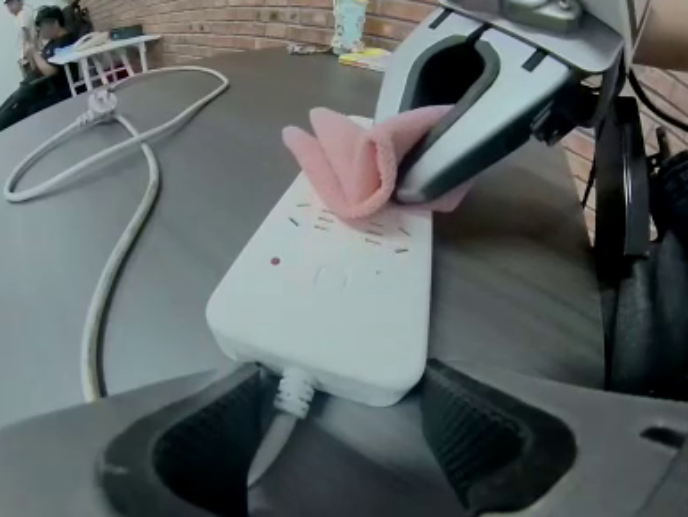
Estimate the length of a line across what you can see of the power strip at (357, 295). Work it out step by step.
True size ≈ 8.3 cm
Endpoints: (236, 259), (428, 316)
Size in the image = √((428 − 236)² + (316 − 259)²) = 200 px
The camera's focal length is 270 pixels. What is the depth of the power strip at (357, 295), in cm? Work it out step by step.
Distance from the camera = focal length × true size / size in the image = 270 × 8.3 / 200 = 11.2 cm
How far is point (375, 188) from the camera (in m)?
0.123
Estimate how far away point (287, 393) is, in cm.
8.9
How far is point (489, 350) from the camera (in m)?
0.121
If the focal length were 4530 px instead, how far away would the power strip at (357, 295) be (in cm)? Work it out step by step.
Distance from the camera = focal length × true size / size in the image = 4530 × 8.3 / 200 = 188.0 cm
